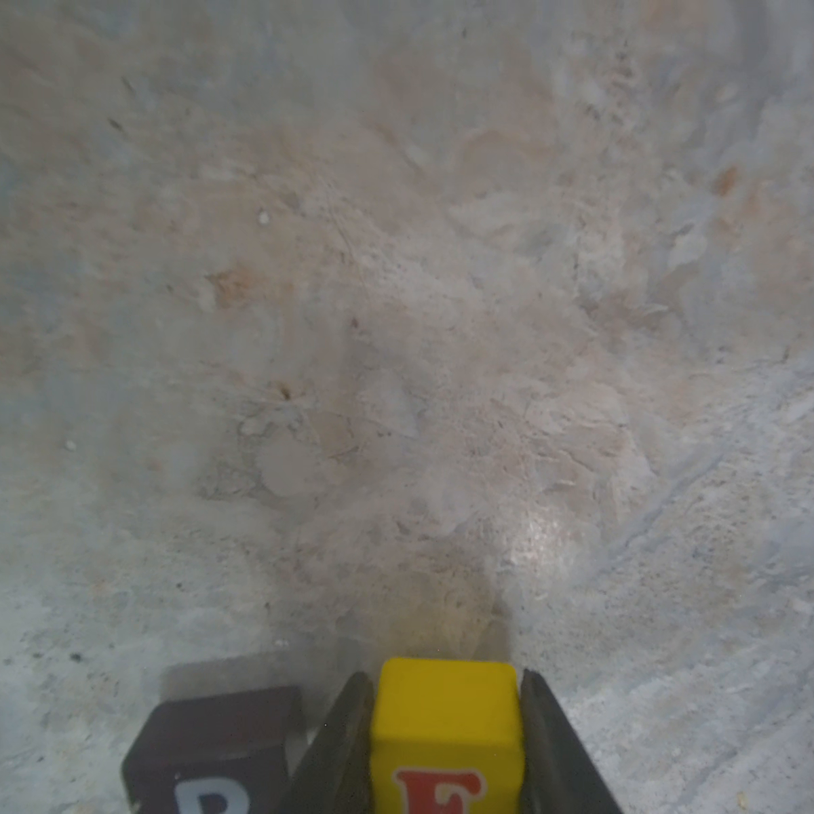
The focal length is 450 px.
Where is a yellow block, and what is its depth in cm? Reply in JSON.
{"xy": [444, 727], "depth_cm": 7.8}
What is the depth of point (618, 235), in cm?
8.3
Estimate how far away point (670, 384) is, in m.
0.091
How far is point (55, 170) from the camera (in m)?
0.071
